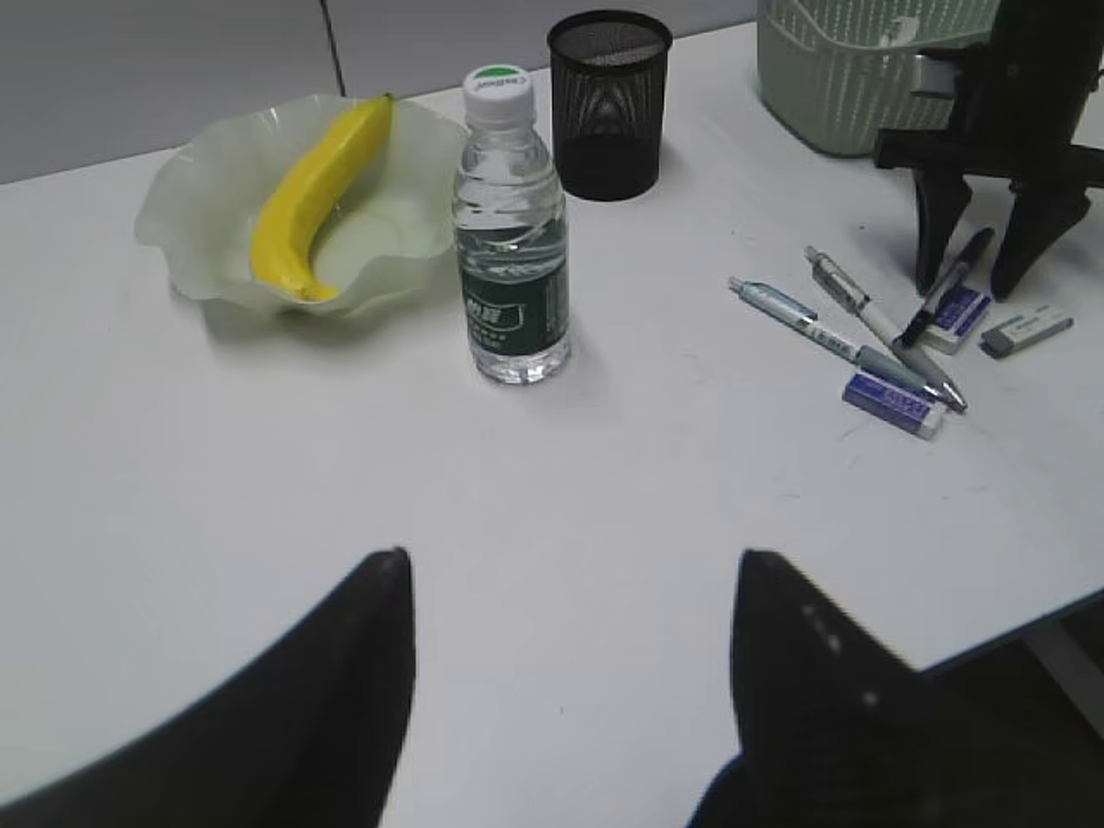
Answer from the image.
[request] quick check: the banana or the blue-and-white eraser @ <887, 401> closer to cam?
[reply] blue-and-white eraser
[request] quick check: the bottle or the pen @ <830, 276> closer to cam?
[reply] bottle
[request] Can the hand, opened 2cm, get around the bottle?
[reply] Nope.
